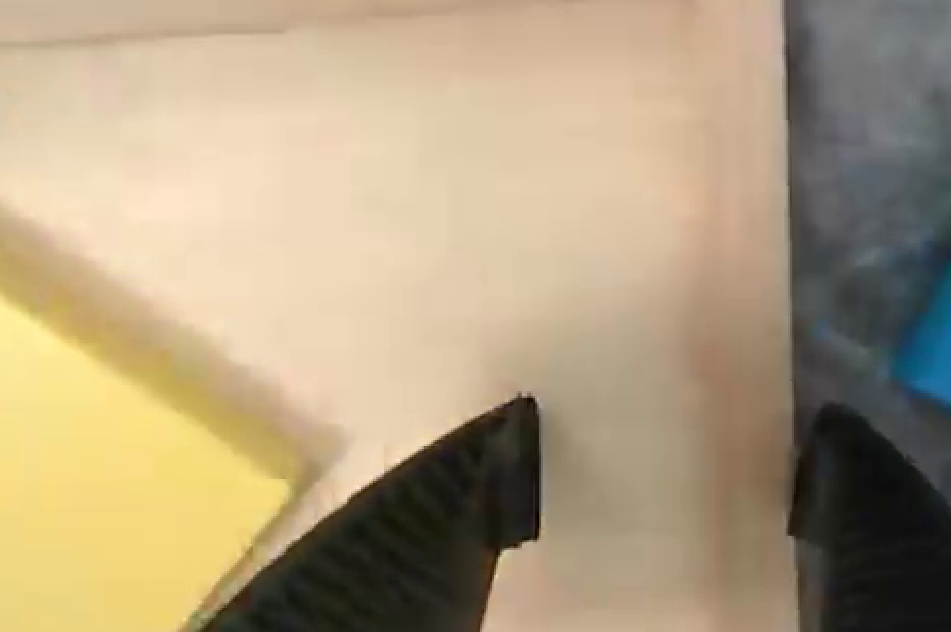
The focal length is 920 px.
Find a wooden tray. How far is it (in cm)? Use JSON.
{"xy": [364, 180], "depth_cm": 12.3}
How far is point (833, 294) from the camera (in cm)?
12.6
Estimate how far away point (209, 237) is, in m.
0.12
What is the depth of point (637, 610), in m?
0.14
